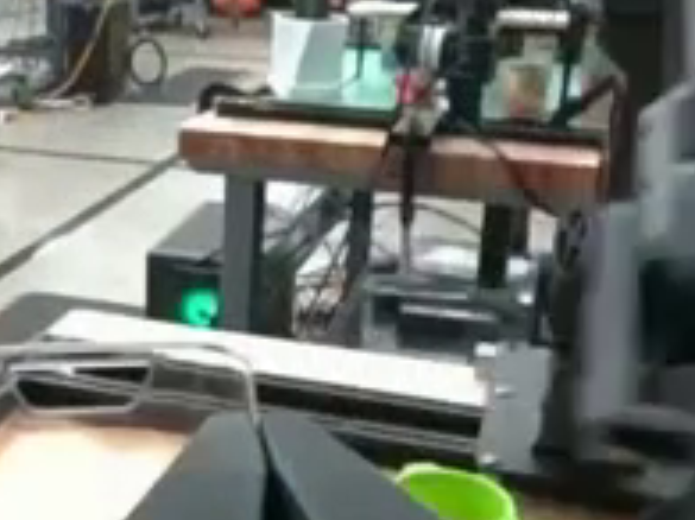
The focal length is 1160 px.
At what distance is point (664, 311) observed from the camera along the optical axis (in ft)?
0.77

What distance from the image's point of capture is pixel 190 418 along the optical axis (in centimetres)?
75.0

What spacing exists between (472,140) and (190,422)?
1097mm

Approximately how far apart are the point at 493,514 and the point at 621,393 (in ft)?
1.35

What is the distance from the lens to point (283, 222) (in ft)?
7.17

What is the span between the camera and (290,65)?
2.08m

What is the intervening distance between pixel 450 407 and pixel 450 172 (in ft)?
3.19

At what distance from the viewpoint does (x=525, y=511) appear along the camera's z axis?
696 mm

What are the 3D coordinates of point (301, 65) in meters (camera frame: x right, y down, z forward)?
(-0.090, -0.345, 2.069)

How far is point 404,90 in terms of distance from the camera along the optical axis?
6.088ft

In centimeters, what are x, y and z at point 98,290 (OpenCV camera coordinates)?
(-78.4, 9.4, 353.2)

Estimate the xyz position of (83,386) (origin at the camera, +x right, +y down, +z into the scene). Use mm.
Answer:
(-180, 86, 768)

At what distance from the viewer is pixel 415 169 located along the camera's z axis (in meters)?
1.75

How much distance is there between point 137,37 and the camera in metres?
5.94

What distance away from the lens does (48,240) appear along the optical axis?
396.0 cm
